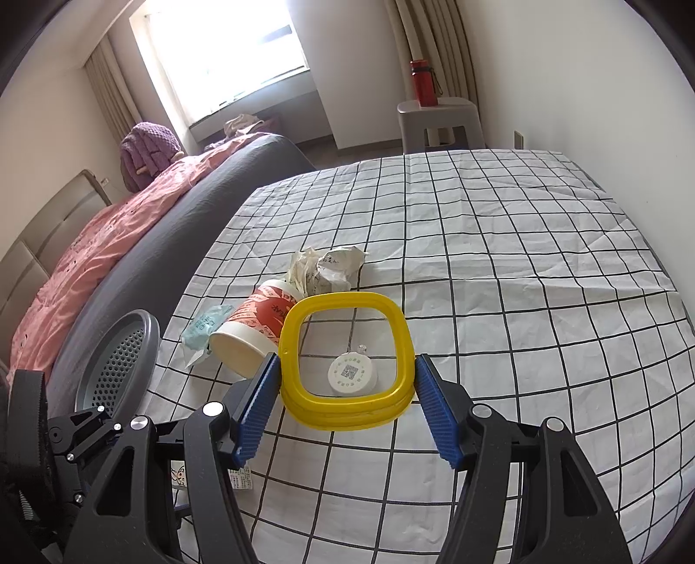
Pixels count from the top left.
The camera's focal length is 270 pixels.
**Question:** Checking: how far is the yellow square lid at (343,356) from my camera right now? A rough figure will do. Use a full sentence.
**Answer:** Seen from the camera, the yellow square lid at (343,356) lies at a depth of 22 cm.

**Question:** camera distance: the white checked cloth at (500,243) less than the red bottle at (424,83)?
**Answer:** yes

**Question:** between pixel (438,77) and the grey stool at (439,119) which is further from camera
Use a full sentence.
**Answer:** For pixel (438,77) versus the grey stool at (439,119), the deeper object is pixel (438,77).

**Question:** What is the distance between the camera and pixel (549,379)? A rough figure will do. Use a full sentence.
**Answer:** The distance between the lens and pixel (549,379) is 15 cm.

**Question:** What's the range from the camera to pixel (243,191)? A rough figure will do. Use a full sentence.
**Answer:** The distance from the camera to pixel (243,191) is 81 cm.

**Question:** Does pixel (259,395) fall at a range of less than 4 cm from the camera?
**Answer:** no

